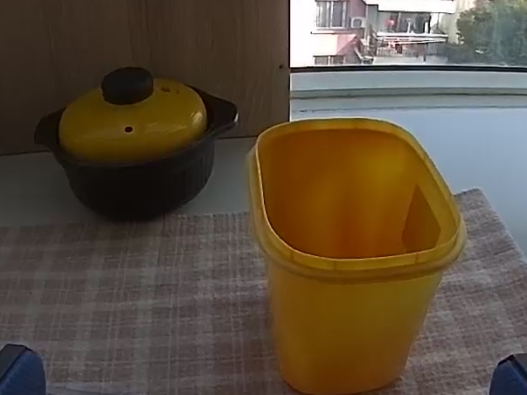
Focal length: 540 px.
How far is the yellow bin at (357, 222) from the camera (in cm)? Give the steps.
True size ~ 18.8 cm
Edges: (339, 118), (387, 384)
Size in pixels = sqrt((387 - 339)**2 + (384 - 118)**2) = 270 px
Distance = focal length * true size / size in pixels = 540 * 18.8 / 270 = 37.6 cm
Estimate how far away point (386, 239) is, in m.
0.40
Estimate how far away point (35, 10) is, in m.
0.52
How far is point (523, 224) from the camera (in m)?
0.50
